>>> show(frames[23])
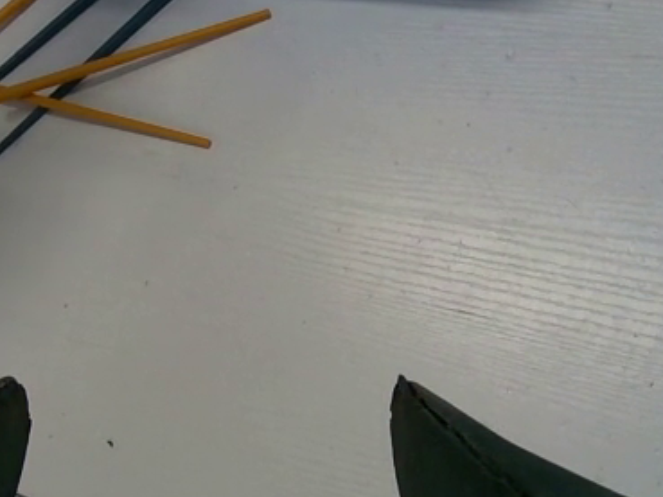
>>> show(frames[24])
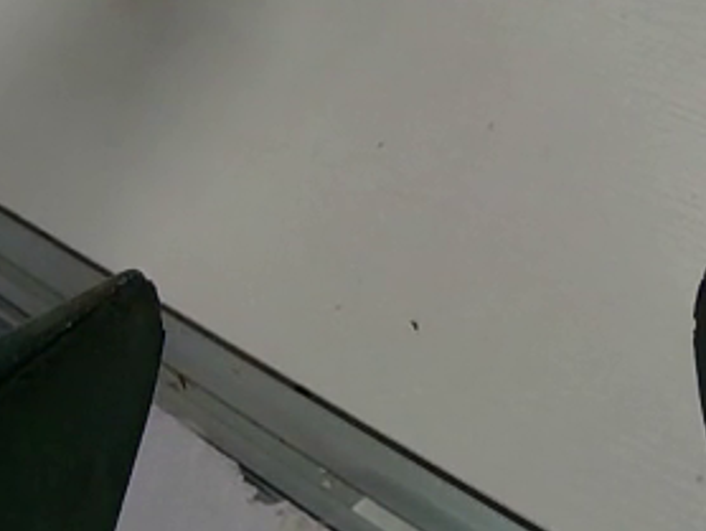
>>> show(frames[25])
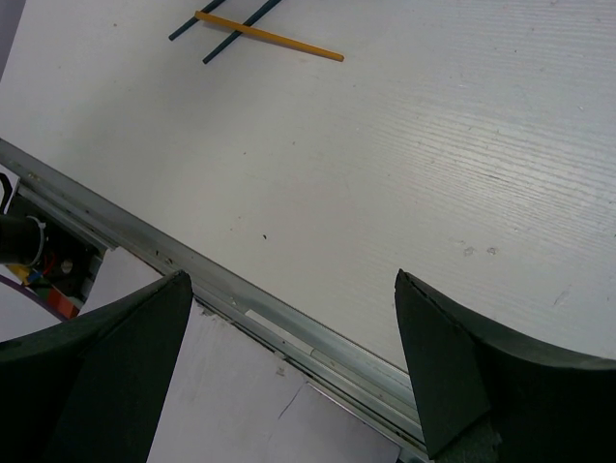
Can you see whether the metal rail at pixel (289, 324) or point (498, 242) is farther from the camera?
the metal rail at pixel (289, 324)
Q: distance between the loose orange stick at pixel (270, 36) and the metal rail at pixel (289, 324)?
27.3 centimetres
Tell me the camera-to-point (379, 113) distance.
31.2 centimetres
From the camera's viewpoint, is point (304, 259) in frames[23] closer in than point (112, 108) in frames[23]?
yes
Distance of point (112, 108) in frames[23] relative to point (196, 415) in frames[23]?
19.7 centimetres
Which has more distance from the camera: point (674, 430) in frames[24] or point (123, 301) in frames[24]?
point (674, 430) in frames[24]
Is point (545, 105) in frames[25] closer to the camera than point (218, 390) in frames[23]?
yes
